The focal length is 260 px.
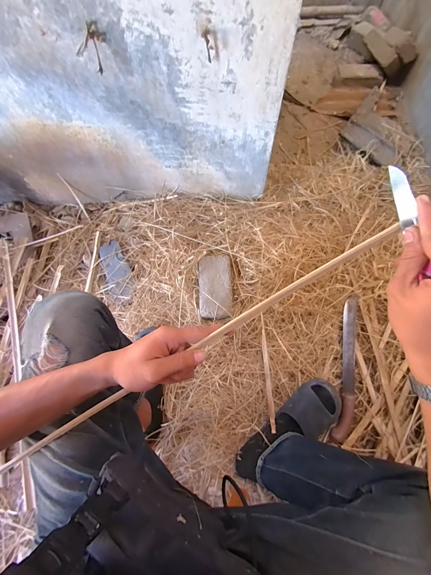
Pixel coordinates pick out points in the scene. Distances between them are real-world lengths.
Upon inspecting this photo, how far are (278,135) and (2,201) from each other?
1.23 meters

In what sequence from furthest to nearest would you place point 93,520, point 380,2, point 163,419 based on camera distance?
point 380,2
point 163,419
point 93,520

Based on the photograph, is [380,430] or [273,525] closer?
[273,525]

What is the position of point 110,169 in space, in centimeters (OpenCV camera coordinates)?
(-37.4, -41.9, 93.9)

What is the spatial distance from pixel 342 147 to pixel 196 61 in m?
0.77

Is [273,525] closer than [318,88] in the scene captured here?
Yes

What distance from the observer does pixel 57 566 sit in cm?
22.9

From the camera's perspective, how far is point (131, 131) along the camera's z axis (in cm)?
77.9

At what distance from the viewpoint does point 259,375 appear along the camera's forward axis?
78.4 centimetres

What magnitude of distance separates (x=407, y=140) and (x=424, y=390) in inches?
51.36

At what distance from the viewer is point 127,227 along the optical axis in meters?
1.02

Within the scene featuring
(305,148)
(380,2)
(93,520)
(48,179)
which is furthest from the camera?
(380,2)

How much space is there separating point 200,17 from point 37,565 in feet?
2.78

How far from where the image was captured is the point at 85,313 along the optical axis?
39.7cm

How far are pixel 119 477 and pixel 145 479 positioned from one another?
3.9 centimetres

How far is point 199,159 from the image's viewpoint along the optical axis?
866 millimetres

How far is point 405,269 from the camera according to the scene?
273 millimetres

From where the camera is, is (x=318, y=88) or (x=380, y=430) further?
(x=318, y=88)

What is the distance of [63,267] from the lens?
0.98m

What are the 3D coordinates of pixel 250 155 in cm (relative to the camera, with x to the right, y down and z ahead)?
(11.0, -41.9, 83.9)

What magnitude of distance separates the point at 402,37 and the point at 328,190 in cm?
85.5

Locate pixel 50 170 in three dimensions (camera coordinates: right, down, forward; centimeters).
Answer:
(-58.9, -41.8, 94.1)

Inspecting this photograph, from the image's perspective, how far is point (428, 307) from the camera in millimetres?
246
